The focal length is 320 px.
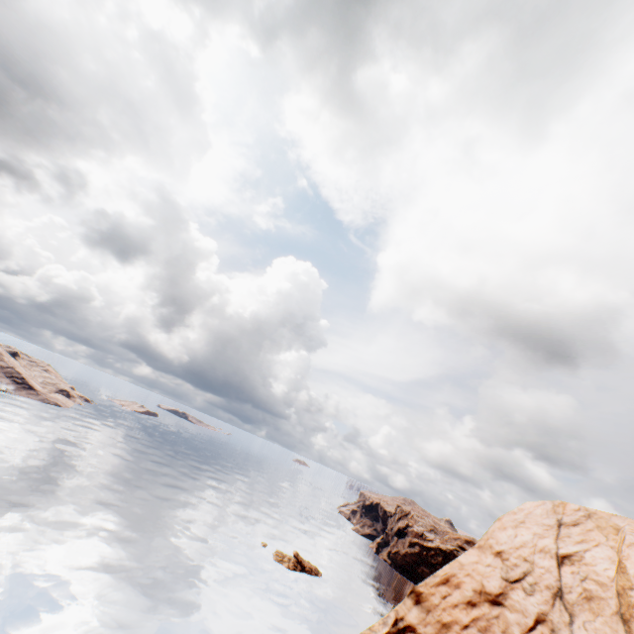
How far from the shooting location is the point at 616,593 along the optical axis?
26.4m

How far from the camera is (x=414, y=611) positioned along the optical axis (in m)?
39.2

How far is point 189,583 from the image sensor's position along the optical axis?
4259cm

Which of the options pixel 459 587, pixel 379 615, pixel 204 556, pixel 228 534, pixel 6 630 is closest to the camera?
pixel 6 630

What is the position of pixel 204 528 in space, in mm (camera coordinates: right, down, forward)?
(-22113, 41595, 62344)

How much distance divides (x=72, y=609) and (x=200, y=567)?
66.9ft

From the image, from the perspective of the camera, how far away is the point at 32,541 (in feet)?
124

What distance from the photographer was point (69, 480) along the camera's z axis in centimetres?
5834

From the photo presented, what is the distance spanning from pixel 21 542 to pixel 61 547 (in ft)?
14.0

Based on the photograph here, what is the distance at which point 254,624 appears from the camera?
39.9 metres

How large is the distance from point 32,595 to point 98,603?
6.04 meters

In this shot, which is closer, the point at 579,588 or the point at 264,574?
the point at 579,588

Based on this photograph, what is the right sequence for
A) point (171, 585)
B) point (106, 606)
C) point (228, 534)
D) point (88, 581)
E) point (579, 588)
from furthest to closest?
point (228, 534)
point (171, 585)
point (88, 581)
point (106, 606)
point (579, 588)

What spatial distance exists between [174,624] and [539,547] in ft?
135

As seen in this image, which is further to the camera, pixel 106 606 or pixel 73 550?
pixel 73 550

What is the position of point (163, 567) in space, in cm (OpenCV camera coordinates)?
(-2123, 3469, 4397)

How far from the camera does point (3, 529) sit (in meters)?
37.9

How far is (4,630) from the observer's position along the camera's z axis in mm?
25969

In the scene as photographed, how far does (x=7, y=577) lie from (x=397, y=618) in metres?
43.1

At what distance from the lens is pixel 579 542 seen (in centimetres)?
3388

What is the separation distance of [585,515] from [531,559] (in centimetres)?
808

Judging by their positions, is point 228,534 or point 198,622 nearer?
point 198,622

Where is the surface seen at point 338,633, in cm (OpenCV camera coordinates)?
(307, 4562, 4569)
